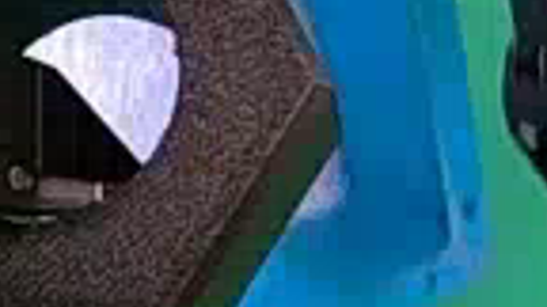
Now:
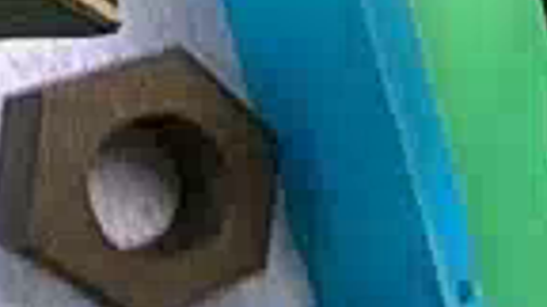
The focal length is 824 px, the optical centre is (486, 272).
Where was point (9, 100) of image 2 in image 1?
out of view
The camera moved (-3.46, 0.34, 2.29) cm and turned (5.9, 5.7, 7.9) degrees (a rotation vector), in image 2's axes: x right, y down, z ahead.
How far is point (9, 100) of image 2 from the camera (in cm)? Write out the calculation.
Match in image 1: out of view, so can't triangulate
Depth ≈ 28.2 cm
